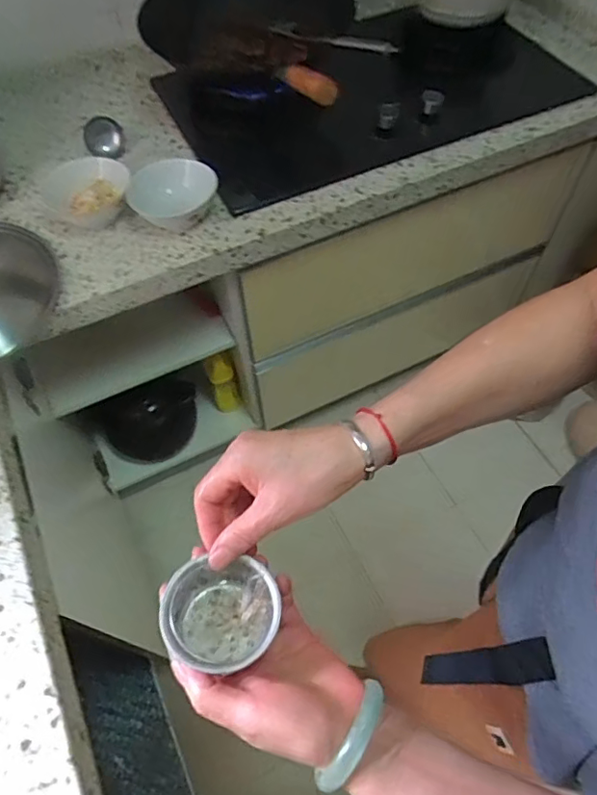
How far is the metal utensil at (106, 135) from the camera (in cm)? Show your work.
Edge pixels: (103, 115), (103, 157)
Physical span ≈ 7.3 cm
Span in the image = 157 - 115 = 42 px
Focal length ≈ 540 px
Depth = focal length × physical span / span in the image = 540 × 7.3 / 42 = 93.9 cm
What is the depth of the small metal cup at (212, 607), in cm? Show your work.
Edge pixels: (158, 614), (281, 614)
Physical span ≈ 8.2 cm
Span in the image = 281 - 158 = 123 px
Depth = focal length × physical span / span in the image = 540 × 8.2 / 123 = 36.0 cm
